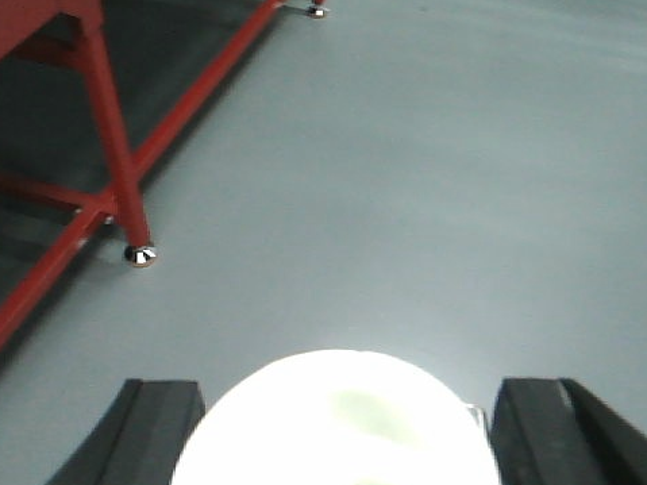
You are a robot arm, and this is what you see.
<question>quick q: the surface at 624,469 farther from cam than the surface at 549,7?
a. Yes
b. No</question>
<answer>b</answer>
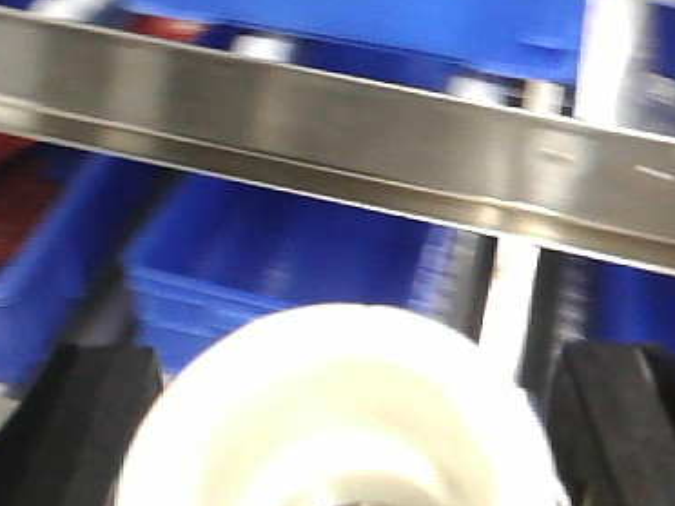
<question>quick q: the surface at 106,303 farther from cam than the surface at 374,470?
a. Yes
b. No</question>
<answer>a</answer>
